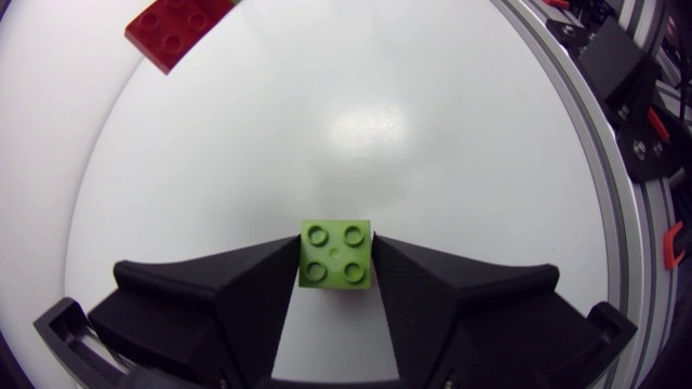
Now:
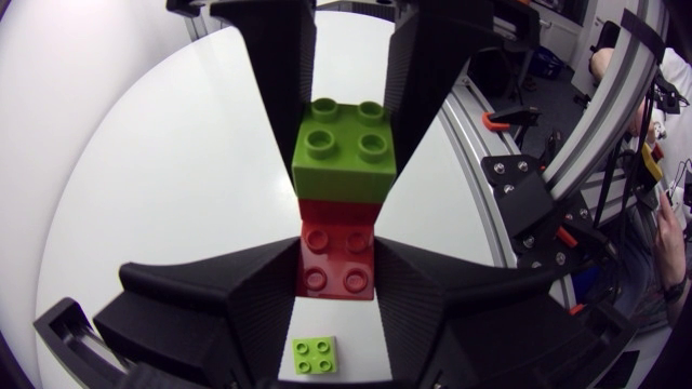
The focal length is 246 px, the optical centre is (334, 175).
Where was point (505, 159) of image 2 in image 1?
[572, 26]
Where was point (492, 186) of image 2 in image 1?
[565, 47]
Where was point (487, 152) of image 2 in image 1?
[549, 18]
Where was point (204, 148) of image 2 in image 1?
[230, 52]
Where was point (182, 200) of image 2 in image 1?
[202, 101]
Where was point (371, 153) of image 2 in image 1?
moved
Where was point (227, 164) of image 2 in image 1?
[252, 58]
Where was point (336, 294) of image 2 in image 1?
moved
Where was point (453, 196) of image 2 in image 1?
[522, 66]
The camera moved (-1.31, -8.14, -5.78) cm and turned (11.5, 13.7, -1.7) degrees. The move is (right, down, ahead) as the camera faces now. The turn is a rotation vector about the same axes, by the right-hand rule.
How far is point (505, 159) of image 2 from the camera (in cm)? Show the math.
Same point in image 1: (572, 26)
Lens distortion: too large to triangulate
Depth ~ 23.5 cm
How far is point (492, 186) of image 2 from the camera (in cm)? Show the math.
Same point in image 1: (565, 47)
Lens distortion: too large to triangulate
Depth ~ 22.4 cm
